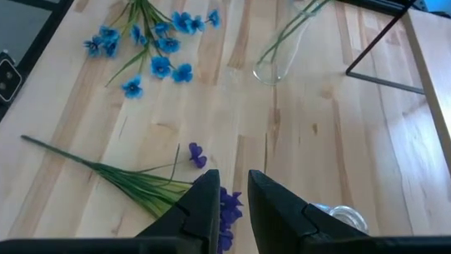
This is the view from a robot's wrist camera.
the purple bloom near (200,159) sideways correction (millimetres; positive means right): -30
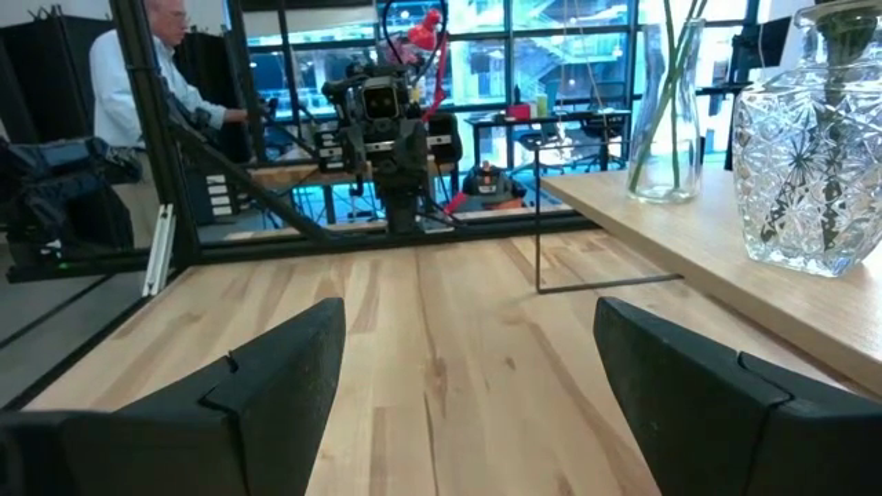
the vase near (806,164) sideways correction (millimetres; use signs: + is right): 167
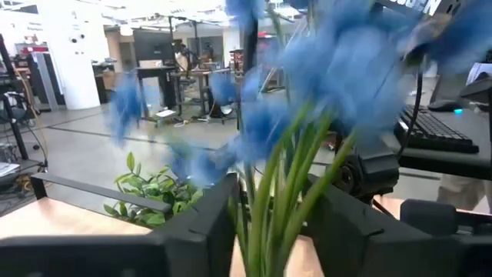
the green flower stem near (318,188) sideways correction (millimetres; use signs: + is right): 15
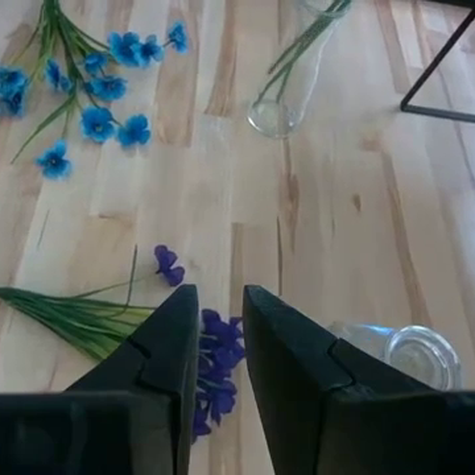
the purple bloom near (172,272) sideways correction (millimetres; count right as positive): -25
